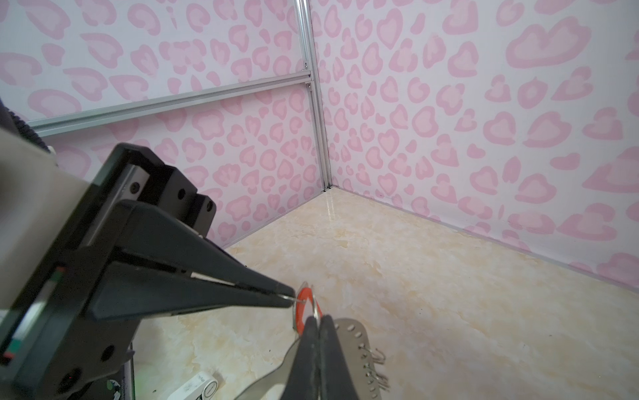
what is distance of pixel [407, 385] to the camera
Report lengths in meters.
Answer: 0.323 meters.
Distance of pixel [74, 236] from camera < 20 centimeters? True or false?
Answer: True.
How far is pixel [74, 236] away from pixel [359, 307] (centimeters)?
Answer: 43.1 centimeters.
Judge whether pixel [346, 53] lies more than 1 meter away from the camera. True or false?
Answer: False.
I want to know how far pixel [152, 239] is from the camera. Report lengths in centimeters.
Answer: 9.8 centimeters.
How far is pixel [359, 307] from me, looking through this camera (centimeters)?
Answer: 43.9 centimeters.
